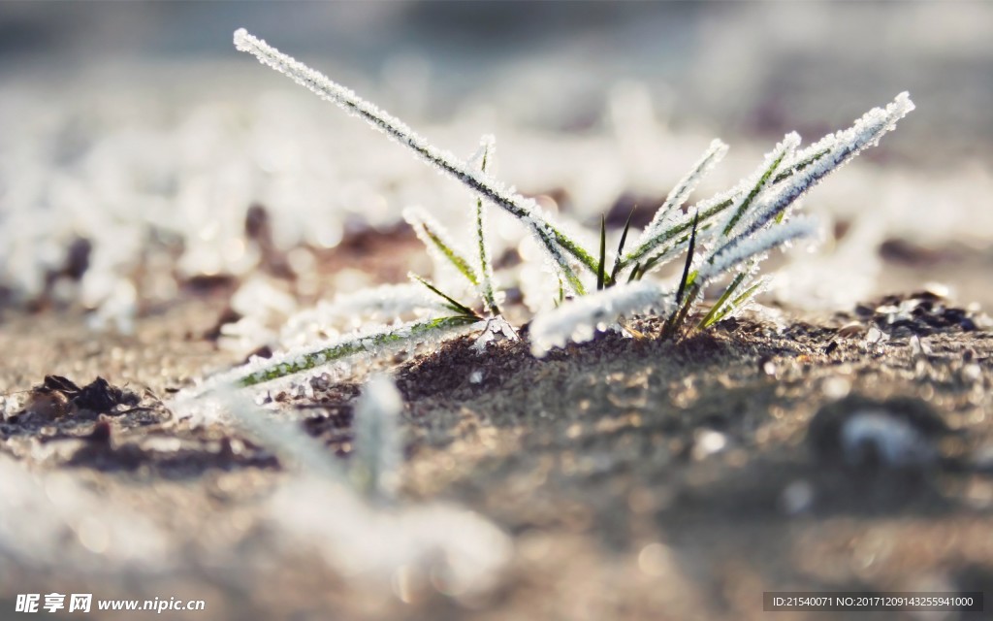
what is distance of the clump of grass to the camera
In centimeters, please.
18.6
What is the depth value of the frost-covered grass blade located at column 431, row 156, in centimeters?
17.9
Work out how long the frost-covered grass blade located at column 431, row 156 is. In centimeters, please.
5.8
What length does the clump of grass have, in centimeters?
9.8
